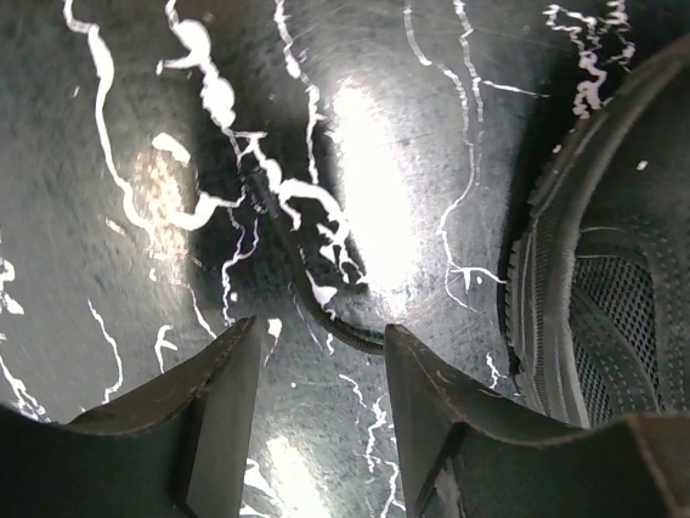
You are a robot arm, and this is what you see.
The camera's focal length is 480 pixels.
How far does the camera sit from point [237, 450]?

0.113m.

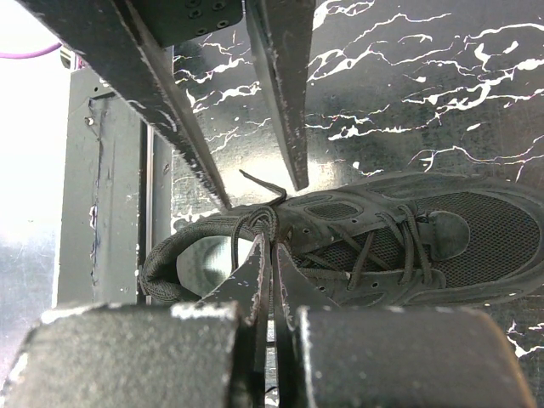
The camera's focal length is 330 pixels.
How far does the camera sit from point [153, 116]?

0.108m.

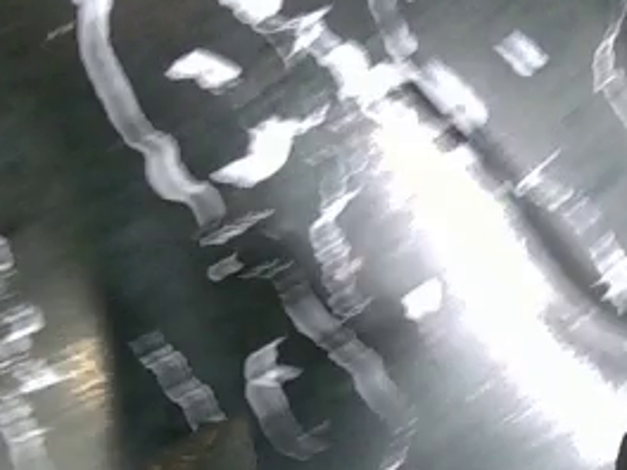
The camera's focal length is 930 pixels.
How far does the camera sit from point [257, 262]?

0.205m.

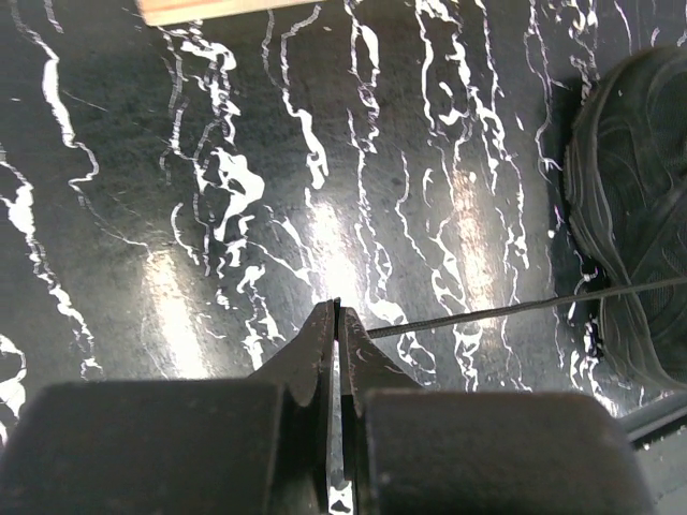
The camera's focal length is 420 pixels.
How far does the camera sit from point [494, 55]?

0.314m.

